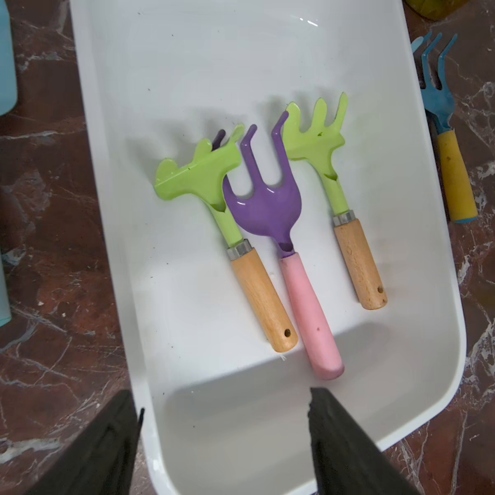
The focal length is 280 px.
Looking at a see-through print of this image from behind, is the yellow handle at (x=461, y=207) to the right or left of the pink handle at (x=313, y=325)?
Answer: left
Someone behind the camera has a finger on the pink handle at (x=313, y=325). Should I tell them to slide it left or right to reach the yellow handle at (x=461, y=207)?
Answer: right
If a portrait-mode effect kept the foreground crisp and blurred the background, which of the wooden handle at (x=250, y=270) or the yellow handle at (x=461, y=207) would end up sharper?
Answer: the wooden handle
